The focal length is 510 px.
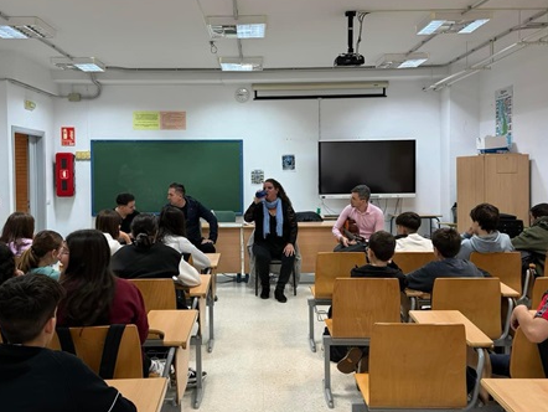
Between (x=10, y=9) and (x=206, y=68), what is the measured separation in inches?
142

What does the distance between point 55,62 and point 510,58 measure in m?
6.40

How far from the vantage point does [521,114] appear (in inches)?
282

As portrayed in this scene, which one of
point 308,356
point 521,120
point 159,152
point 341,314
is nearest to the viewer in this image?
point 341,314

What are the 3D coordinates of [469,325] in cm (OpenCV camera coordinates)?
(98, 60, 264)

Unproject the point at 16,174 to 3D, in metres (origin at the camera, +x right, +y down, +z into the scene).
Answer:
(-3.86, -0.48, 7.45)

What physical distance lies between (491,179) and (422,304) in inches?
159

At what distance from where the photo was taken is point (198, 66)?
26.6 feet

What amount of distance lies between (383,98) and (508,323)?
232 inches

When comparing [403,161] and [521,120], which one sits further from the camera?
[403,161]

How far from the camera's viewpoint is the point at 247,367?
3.90 m

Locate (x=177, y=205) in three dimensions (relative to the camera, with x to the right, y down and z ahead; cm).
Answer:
(-108, -1, 567)

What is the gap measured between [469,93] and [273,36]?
3924 millimetres

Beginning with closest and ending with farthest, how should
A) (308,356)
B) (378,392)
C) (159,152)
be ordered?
(378,392) < (308,356) < (159,152)

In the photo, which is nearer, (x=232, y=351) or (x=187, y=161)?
(x=232, y=351)

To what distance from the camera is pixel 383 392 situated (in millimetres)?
2286

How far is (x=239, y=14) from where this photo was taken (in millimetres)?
5387

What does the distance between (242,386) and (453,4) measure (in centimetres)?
423

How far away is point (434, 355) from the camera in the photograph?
7.37ft

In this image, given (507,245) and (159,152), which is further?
(159,152)

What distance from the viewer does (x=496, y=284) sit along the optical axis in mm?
3210

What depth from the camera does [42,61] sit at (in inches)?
295

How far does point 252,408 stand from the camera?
323cm
